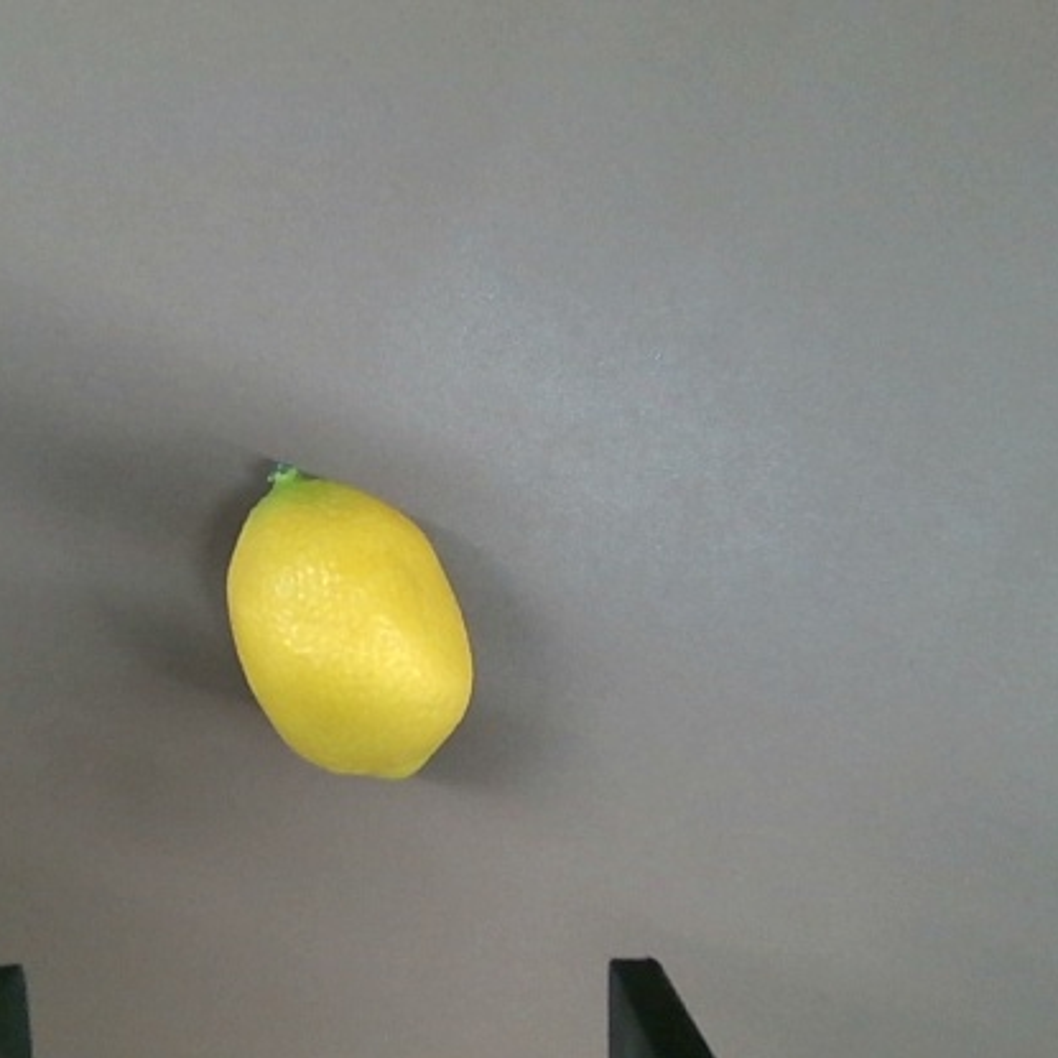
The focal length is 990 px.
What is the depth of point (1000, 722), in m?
0.309
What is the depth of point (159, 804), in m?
0.320
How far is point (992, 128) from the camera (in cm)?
28.1
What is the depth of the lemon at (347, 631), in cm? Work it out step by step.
Real size ≈ 7.4 cm
Edges: (228, 572), (470, 693)
Size in the image = √((470 − 228)² + (693 − 572)²) = 271 px
Depth = focal length × real size / size in the image = 990 × 7.4 / 271 = 27.0 cm
